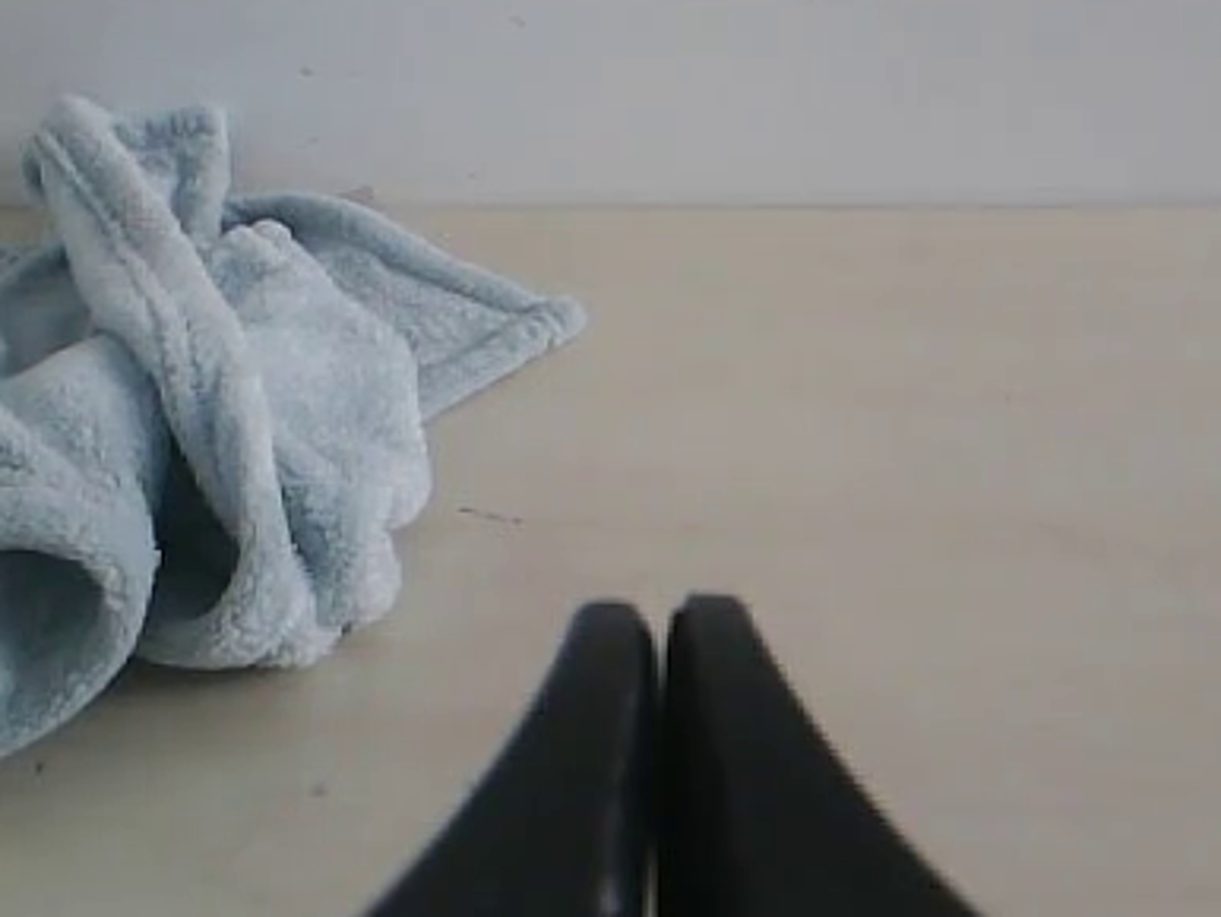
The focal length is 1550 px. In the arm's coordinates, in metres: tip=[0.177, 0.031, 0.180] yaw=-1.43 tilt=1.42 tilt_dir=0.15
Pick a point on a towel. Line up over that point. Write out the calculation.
Towel: at (80, 437)
Where the gripper would land: below the image
Error right in the image ≈ -0.150 m
Error up in the image ≈ 0.231 m
Image right, in the arm's axes = (cos(yaw), sin(yaw)) = (cos(-1.43), sin(-1.43)) = (0.140, -0.990)
Image up, in the arm's axes = (-sin(yaw), cos(yaw)) = (0.990, 0.140)
Move = error right × image right + error up × image up = -0.150 × (0.140, -0.990) + 0.231 × (0.990, 0.140) = (0.208, 0.181) m
Goal = tip + move = (0.177, 0.031) + (0.208, 0.181) = (0.385, 0.212) m
Distance to move = √(0.208² + 0.181²) = 0.276 m
Lined up before moving (within 0.02 m)? 0.276 ≥ 0.02, so no
